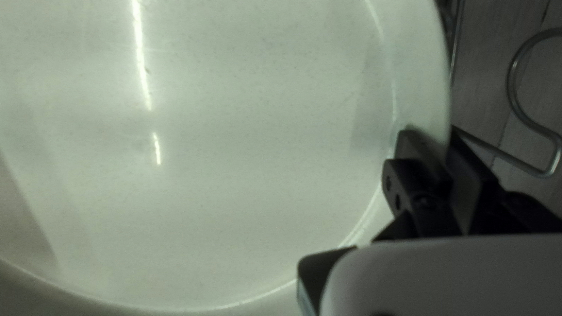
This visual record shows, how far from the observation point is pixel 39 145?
16.3cm

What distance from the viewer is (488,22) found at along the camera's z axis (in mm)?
281

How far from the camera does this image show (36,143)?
6.40 inches

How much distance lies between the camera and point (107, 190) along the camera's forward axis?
0.575 ft

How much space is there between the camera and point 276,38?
5.47 inches

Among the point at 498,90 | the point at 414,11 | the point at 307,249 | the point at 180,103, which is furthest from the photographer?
the point at 498,90

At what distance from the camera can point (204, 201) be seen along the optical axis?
0.584 ft

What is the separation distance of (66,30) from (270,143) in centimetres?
9.1

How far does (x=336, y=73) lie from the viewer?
14.4 cm

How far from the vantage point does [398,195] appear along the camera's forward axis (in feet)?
0.431

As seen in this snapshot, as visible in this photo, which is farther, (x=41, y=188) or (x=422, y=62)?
(x=41, y=188)

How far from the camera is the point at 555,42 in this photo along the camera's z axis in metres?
0.310

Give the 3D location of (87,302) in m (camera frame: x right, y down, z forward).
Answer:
(-0.110, 0.082, 0.208)

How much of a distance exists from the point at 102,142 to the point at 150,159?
22 millimetres

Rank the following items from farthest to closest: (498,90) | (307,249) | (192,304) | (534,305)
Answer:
(498,90)
(192,304)
(307,249)
(534,305)

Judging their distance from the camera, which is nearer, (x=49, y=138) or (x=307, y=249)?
(x=49, y=138)

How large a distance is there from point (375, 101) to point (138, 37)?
0.096 meters

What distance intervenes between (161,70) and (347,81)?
2.95 inches

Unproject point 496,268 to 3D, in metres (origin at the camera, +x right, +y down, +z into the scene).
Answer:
(0.045, 0.023, 0.077)

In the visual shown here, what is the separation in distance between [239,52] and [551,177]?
40.8 centimetres

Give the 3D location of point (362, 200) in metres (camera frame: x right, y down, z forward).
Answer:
(0.038, 0.020, 0.174)

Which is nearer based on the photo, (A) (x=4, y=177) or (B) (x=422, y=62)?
(B) (x=422, y=62)

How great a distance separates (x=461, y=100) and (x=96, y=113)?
0.917 feet
